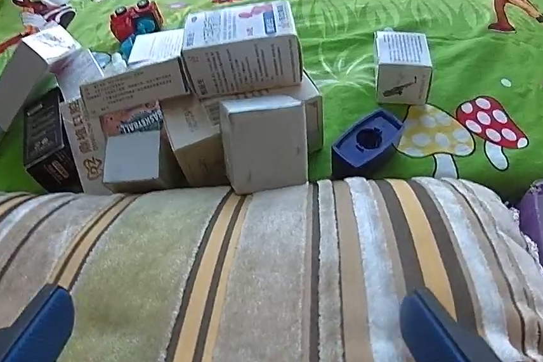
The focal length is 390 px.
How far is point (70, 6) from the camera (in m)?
0.491
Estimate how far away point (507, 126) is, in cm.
25.0
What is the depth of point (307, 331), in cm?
11.5
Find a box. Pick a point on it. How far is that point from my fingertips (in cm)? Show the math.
Where the fingertips would meet: pixel (240, 280), depth: about 12.9 cm
Box: pixel (239, 49), depth: about 21.5 cm
Ahead = object depth - fingertip depth = 21.5 - 12.9 = 8.6 cm
Right of the fingertips: about 0.0 cm
Down from the fingertips: about -10.7 cm
Distance = sqrt(ahead^2 + right^2 + down^2) = sqrt(8.6^2 + 0.0^2 + (-10.7)^2) = 13.7 cm
